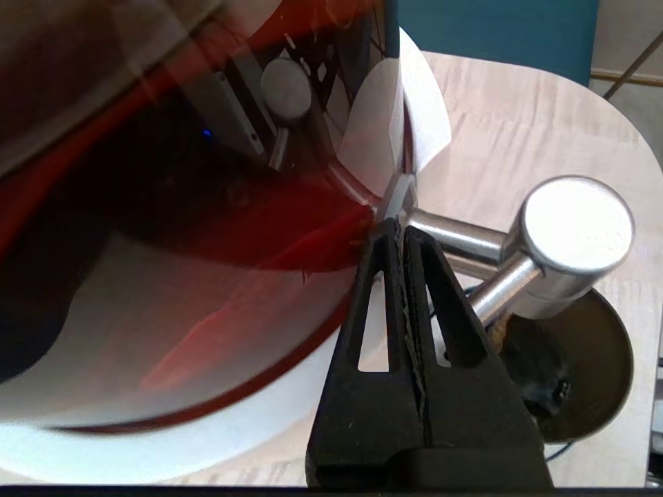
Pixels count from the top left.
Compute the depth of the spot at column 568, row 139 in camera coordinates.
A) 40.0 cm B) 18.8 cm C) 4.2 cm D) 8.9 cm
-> A) 40.0 cm
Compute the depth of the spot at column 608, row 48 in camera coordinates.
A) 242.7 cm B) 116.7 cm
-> B) 116.7 cm
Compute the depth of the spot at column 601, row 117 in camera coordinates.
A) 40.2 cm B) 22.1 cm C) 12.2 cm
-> A) 40.2 cm
